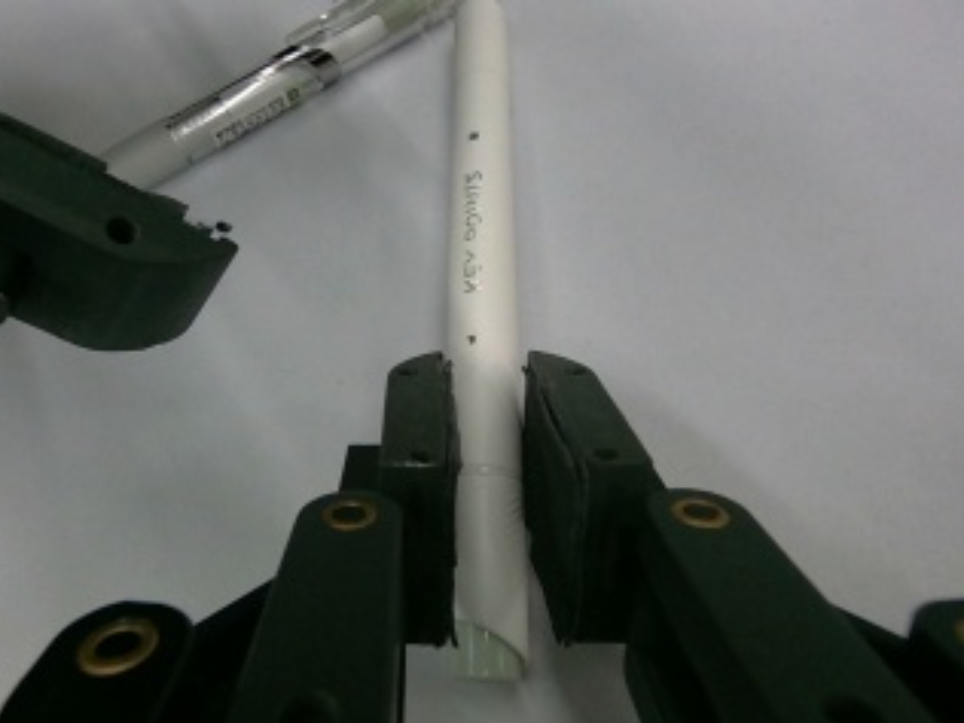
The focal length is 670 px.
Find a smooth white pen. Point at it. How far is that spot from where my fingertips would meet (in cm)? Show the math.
Where the fingertips would meet: pixel (481, 404), depth ≈ 11.2 cm
Smooth white pen: pixel (489, 556), depth ≈ 8.4 cm
Forward = object depth − fingertip depth = 8.4 − 11.2 = -2.8 cm
Right of the fingertips ≈ -0.1 cm
Down from the fingertips ≈ 1.8 cm
Straight-line distance = √(forward² + right² + down²) = √((-2.8)² + (-0.1)² + 1.8²) = 3.3 cm
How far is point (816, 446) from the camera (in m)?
0.107
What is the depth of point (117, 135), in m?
0.169
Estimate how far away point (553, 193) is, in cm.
13.9
